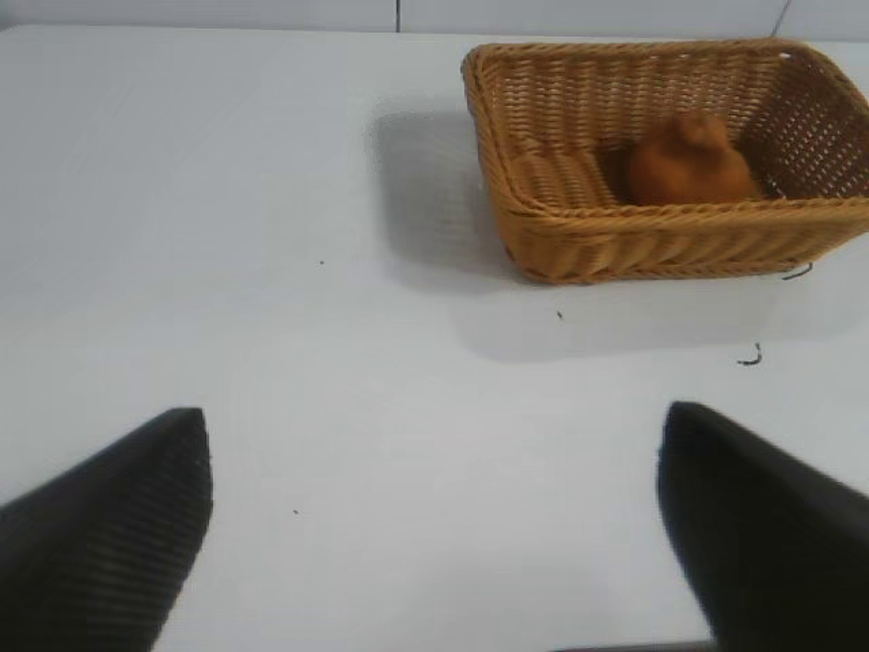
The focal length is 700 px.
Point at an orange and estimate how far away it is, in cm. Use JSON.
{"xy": [690, 160], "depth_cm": 47.8}
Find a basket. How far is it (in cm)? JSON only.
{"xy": [640, 245], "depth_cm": 43.1}
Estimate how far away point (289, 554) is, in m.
0.359
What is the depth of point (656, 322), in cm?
46.5
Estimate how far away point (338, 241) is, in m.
0.498
